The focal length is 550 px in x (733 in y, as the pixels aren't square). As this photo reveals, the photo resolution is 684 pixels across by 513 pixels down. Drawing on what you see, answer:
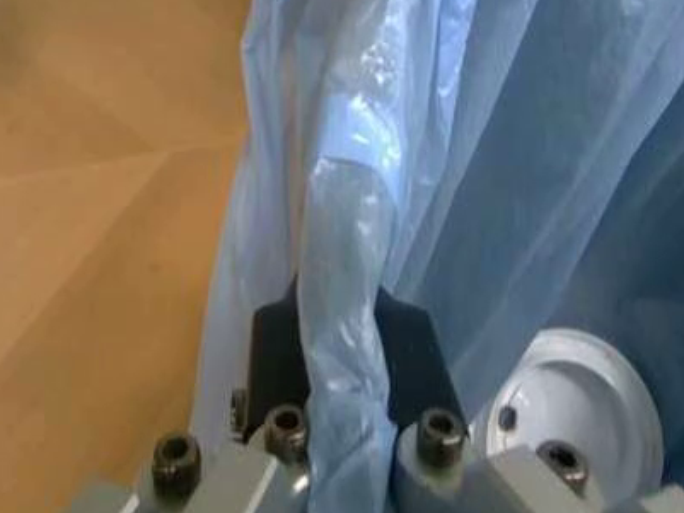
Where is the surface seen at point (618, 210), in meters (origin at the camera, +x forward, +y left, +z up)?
(0.245, -0.114, 0.014)

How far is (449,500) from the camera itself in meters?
0.088

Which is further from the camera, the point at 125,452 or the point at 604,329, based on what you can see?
the point at 125,452

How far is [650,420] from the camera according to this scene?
27.0 centimetres

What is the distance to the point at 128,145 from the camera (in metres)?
0.554

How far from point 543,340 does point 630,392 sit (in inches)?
1.63

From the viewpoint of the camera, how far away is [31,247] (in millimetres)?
492

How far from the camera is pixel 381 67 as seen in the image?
104 millimetres

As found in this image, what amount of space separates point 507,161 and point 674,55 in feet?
0.186

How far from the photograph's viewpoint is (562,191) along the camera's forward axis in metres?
0.225

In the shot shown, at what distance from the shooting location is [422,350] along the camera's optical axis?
0.114 m

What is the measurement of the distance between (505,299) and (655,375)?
0.080m

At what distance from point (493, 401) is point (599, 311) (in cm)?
5.7

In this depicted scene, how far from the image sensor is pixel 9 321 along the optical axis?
45.9cm

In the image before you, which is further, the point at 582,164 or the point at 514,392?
the point at 514,392

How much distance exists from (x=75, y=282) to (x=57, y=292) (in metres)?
0.017

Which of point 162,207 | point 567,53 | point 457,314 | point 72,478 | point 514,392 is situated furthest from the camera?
point 162,207

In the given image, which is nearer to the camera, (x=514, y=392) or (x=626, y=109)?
(x=626, y=109)

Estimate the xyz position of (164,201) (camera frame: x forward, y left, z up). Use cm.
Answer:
(52.7, 17.2, 3.9)

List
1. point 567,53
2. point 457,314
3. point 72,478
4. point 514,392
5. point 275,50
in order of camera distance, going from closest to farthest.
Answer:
point 275,50, point 567,53, point 457,314, point 514,392, point 72,478

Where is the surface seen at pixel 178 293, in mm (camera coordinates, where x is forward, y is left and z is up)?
(484, 147, -25)

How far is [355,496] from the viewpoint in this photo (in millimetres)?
92

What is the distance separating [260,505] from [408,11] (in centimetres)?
7.2
